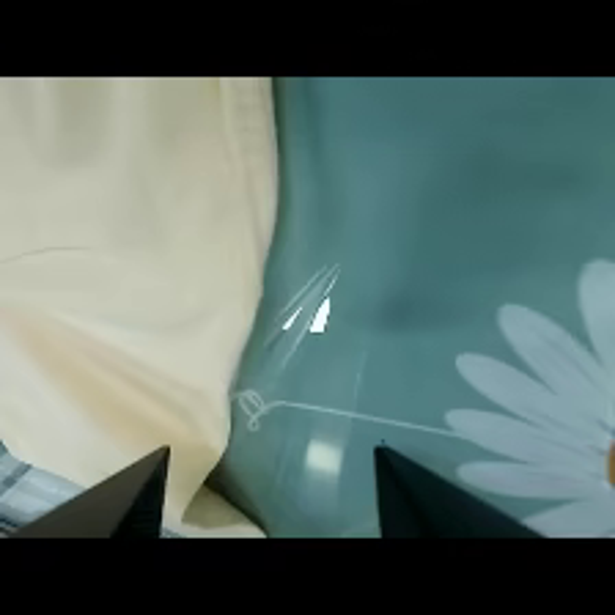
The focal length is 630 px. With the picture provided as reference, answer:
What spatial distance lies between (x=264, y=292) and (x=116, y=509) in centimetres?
8.2

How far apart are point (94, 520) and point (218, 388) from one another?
0.330ft

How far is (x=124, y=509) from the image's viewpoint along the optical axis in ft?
0.491

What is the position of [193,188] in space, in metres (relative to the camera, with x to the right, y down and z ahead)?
(-0.022, -0.046, 0.187)

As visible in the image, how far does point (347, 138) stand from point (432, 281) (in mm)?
43

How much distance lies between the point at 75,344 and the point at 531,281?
0.611 feet

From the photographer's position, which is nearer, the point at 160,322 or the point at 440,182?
the point at 440,182

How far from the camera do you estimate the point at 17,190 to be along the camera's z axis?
227mm

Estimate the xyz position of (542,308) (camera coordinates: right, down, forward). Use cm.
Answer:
(6.7, -0.8, 15.3)

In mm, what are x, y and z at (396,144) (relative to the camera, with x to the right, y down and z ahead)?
(31, -47, 150)

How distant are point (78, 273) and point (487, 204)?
15.2cm

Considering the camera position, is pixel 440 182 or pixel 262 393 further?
pixel 262 393

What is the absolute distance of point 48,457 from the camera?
1.122 ft

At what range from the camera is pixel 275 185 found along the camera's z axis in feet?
0.562

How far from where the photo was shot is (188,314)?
21.6 cm

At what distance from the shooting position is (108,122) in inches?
7.34

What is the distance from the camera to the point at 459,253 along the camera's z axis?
0.157 meters

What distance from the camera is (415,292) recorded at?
0.554 feet

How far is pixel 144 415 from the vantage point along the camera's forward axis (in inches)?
10.66

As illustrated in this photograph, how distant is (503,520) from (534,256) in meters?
0.061

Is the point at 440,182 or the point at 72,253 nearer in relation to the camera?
the point at 440,182
